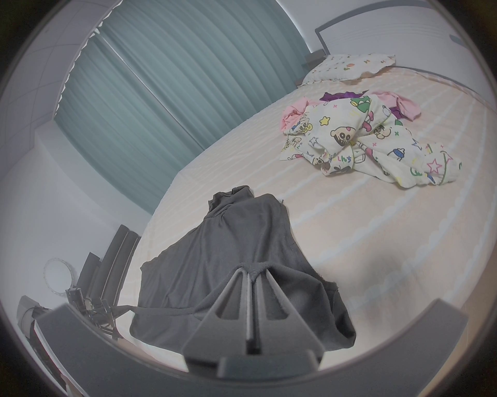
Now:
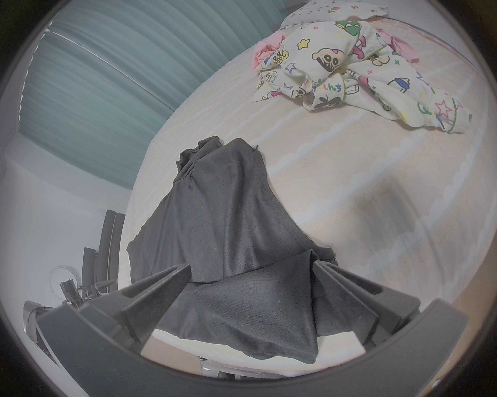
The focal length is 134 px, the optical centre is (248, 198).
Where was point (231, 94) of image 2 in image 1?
[260, 149]
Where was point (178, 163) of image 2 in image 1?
[210, 202]
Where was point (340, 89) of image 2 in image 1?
[350, 160]
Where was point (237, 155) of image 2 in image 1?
[268, 207]
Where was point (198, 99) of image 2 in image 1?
[228, 146]
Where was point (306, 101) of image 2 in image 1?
[323, 167]
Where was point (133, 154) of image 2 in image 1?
[158, 180]
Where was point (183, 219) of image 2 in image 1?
[211, 252]
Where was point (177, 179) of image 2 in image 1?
[209, 216]
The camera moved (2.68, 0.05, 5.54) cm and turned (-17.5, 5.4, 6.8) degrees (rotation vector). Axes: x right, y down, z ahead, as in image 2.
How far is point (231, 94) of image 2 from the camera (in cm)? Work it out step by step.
Match in image 1: (260, 149)
Lens distortion: too large to triangulate
Estimated depth ≈ 37.5 cm
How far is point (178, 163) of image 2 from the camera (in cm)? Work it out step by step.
Match in image 1: (210, 202)
Lens distortion: too large to triangulate
Estimated depth ≈ 32.9 cm
